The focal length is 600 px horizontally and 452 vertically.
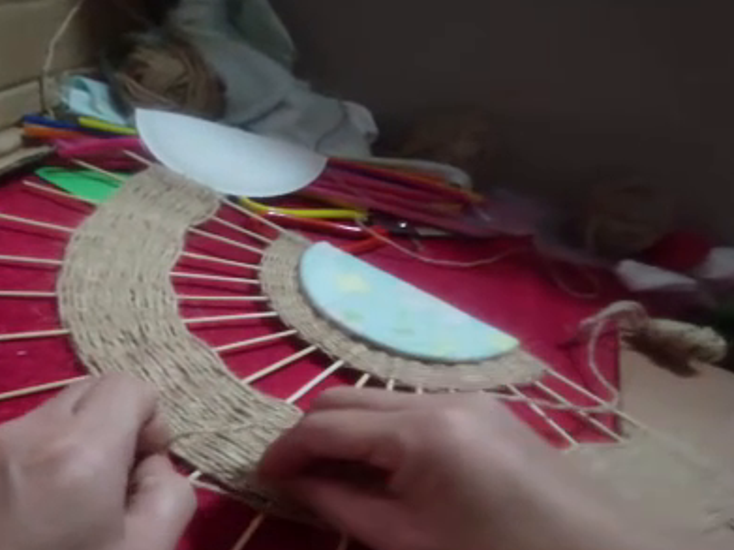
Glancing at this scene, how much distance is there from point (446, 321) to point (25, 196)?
261 millimetres

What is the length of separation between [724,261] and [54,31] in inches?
20.37

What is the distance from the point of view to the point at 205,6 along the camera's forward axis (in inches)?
18.56

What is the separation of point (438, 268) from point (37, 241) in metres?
0.251

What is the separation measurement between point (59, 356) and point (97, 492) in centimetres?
13.4

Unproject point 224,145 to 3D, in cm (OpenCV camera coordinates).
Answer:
(-9.9, -11.4, 42.9)

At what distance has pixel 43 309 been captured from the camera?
26.3cm

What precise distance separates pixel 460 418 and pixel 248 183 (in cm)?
30.6

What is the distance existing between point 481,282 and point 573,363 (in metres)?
0.097

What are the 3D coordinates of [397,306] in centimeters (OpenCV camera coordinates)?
(1.5, 2.2, 33.0)

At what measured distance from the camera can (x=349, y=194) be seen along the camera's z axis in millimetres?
455

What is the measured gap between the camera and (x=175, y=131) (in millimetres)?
418

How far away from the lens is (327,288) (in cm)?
33.1

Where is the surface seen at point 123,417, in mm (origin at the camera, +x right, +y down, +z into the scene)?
(-68, 52, 154)

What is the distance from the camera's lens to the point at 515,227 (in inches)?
21.14

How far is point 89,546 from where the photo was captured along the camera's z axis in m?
0.123

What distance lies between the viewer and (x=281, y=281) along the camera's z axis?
336 mm

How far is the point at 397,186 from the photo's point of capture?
18.62 inches
